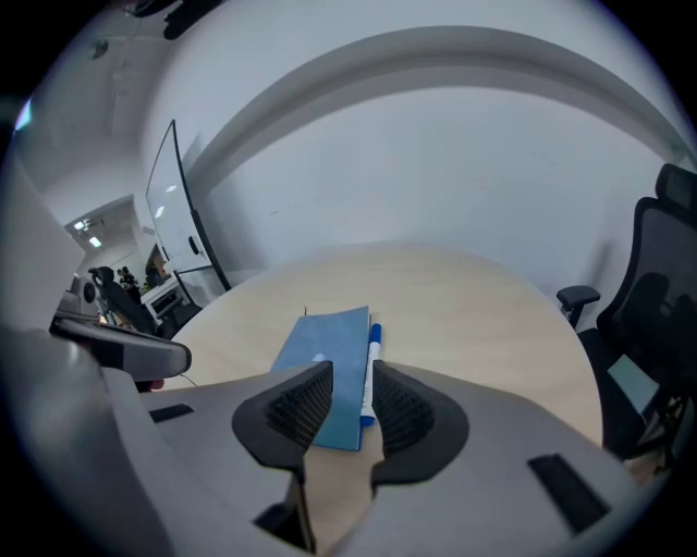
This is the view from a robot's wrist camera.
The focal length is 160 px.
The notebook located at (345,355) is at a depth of 8.9 inches.
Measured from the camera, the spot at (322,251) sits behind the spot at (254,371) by 22.6 inches.
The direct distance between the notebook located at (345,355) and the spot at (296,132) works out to 36.4 inches.
